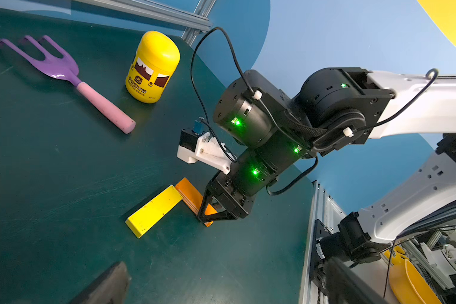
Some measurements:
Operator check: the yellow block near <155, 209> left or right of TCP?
Left.

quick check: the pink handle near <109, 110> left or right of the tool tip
Left.

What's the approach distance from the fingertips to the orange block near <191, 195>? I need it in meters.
0.199 meters.

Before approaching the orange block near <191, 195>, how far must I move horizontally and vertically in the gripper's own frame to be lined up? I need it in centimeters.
Left 5.9 centimeters, down 13.1 centimeters.

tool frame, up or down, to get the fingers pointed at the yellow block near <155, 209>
Down.

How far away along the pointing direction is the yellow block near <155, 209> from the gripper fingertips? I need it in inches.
6.0 inches.

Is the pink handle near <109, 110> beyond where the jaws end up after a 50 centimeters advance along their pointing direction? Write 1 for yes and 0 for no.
0

